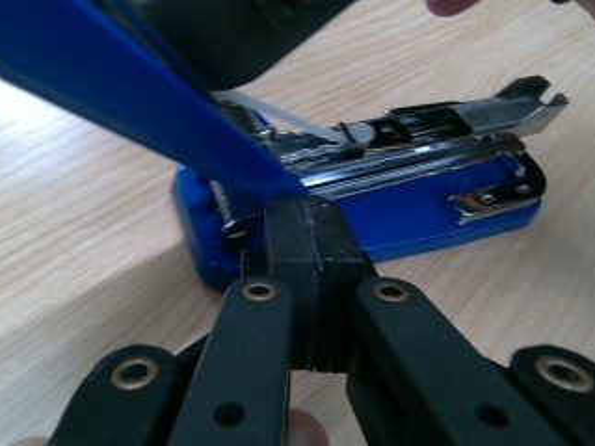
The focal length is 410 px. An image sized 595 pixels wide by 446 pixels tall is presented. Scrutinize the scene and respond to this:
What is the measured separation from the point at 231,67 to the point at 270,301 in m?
0.040

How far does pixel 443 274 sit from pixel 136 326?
0.100m

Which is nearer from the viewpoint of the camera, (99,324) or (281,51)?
(281,51)

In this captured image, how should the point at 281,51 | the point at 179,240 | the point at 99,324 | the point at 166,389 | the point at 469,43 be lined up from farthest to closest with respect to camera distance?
1. the point at 469,43
2. the point at 179,240
3. the point at 99,324
4. the point at 281,51
5. the point at 166,389

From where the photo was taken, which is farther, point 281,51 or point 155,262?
point 155,262

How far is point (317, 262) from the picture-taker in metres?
0.062

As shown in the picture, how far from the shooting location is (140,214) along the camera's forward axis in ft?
0.417

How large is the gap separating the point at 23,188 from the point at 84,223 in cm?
2.5

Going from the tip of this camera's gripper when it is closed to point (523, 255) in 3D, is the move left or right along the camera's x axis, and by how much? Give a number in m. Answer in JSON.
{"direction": "right", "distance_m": 0.083}

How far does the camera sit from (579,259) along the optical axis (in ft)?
0.526

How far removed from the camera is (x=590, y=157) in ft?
0.661

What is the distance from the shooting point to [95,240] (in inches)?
4.64

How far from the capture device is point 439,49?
0.771 ft

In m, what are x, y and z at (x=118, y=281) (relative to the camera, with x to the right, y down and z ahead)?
(-0.052, 0.017, 0.112)

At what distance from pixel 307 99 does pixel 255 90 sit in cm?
2.4

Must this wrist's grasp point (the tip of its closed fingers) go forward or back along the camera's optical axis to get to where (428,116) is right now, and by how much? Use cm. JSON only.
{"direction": "forward", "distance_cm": 2.8}

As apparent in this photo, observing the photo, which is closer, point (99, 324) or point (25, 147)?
point (99, 324)

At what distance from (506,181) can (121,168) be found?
0.460 feet

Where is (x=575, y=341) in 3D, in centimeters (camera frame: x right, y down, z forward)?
(8.9, 3.8, 13.8)

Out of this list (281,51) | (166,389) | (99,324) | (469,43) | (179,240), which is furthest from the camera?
(469,43)

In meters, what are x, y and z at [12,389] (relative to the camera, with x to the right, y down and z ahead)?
(-0.069, 0.040, 0.090)

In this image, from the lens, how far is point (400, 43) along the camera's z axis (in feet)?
0.752

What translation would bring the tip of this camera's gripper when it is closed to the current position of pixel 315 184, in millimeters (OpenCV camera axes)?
(6, -13, 7)

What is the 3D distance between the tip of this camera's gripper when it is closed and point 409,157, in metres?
0.048

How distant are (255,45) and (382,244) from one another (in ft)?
0.273

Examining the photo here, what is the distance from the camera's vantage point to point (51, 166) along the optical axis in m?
0.130

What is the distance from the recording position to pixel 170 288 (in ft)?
0.377
